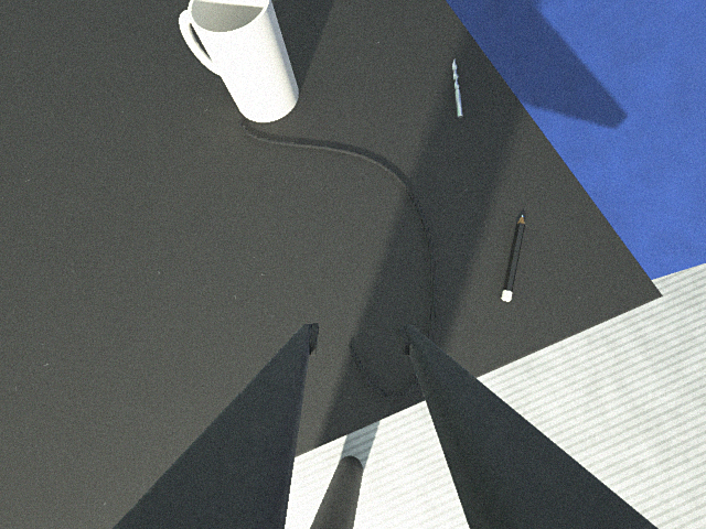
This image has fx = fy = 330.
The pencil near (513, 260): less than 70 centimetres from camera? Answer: Yes.
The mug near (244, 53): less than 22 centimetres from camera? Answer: No.
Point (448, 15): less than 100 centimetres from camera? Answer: Yes.
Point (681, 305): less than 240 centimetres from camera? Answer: Yes.
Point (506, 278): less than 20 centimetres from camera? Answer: No.
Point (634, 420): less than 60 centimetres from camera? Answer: No.
